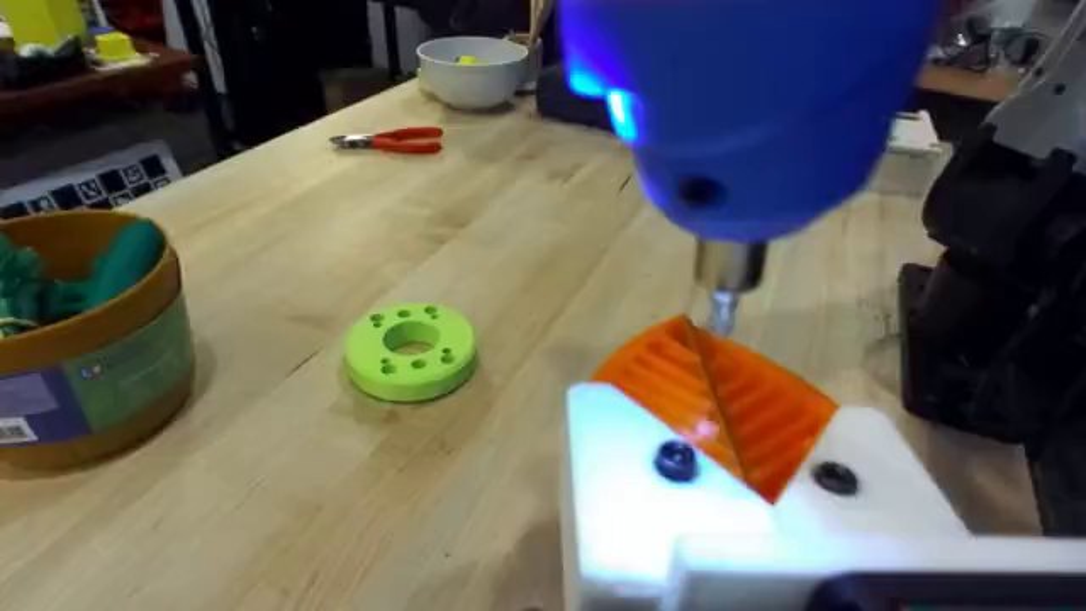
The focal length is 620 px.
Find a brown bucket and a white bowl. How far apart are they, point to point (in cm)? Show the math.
Brown bucket: pixel (95, 370), depth ≈ 31.9 cm
White bowl: pixel (477, 85), depth ≈ 81.7 cm
Difference across the image ≈ 36.1 cm
Depth difference = 81.7 − 31.9 = 49.8 cm
Distance = √(difference across the image² + depth difference²) = √(36.1² + 49.8²) = 61.5 cm
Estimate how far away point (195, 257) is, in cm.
53.4
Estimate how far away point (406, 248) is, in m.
0.559
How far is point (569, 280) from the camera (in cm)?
52.4
